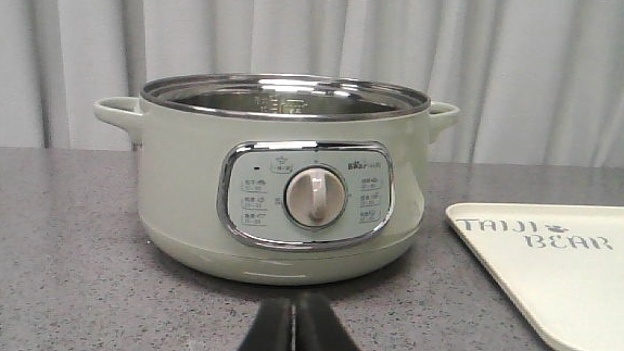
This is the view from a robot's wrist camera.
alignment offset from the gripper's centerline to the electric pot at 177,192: left by 76 mm and down by 67 mm
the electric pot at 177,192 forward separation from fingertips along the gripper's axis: 255 mm
